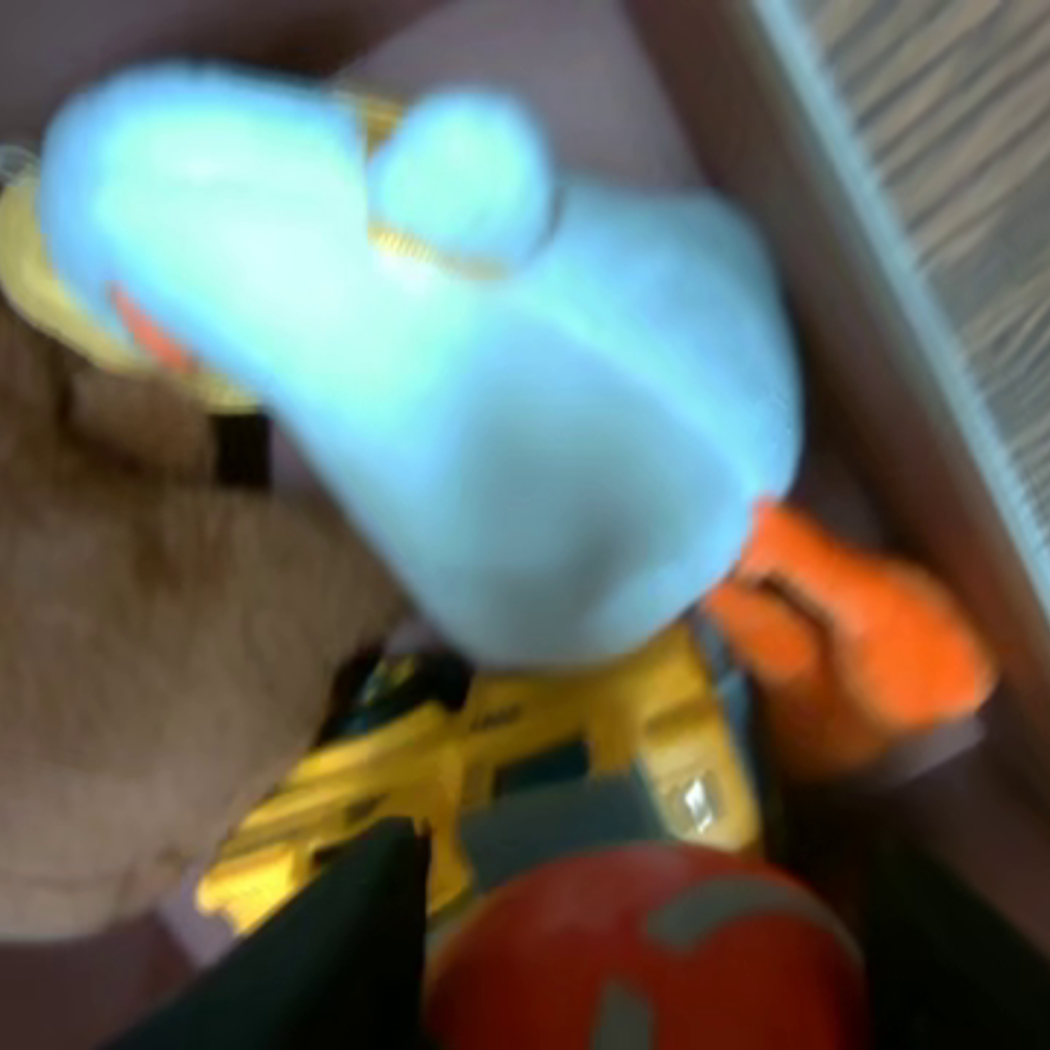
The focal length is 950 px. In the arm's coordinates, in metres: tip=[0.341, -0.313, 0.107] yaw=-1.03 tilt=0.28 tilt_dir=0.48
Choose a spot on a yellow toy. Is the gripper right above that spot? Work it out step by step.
Yellow toy: pixel (578, 759)
Spot straight below the gripper: (645, 863)
Offset right in the image ≈ -0.010 m
Offset up in the image ≈ -0.014 m (as if seen from straight overhead; perspective puts the point's pixel above the landing spot)
Image right, in the arm's axes = (cos(yaw), sin(yaw)) = (cos(-1.03), sin(-1.03)) = (0.515, -0.857)
Image up, in the arm's axes = (-sin(yaw), cos(yaw)) = (0.857, 0.515)
Move = offset right × image right + offset up × image up = -0.010 × (0.515, -0.857) + (-0.014) × (0.857, 0.515) = (-0.017, 0.001) m
New position = tip + move = (0.341, -0.313) + (-0.017, 0.001) = (0.324, -0.312) m
Distance to move = √((-0.017)² + 0.001²) = 0.017 m
Lined up (within 0.02 m)? 0.017 < 0.02, so yes
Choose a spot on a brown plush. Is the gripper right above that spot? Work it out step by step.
Brown plush: pixel (36, 628)
Spot straight below the gripper: (645, 863)
Offset right in the image ≈ -0.082 m
Offset up in the image ≈ 0.014 m
Image right, in the arm's axes = (cos(yaw), sin(yaw)) = (cos(-1.03), sin(-1.03)) = (0.515, -0.857)
Image up, in the arm's axes = (-sin(yaw), cos(yaw)) = (0.857, 0.515)
Move = offset right × image right + offset up × image up = -0.082 × (0.515, -0.857) + 0.014 × (0.857, 0.515) = (-0.030, 0.077) m
New position = tip + move = (0.341, -0.313) + (-0.030, 0.077) = (0.311, -0.236) m
Distance to move = √((-0.030)² + 0.077²) = 0.083 m
Lined up (within 0.02 m)? 0.083 ≥ 0.02, so no
